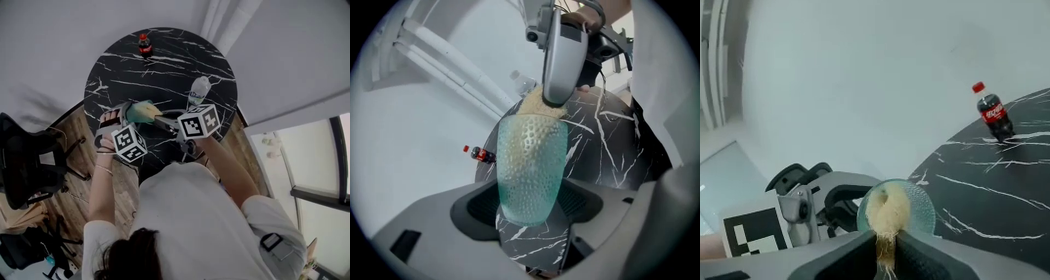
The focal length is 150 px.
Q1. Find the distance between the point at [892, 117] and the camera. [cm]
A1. 88.6

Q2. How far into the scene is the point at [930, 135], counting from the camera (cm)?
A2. 81.8

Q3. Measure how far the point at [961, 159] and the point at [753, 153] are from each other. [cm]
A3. 270.2

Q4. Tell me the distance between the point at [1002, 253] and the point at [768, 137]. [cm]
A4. 226.9

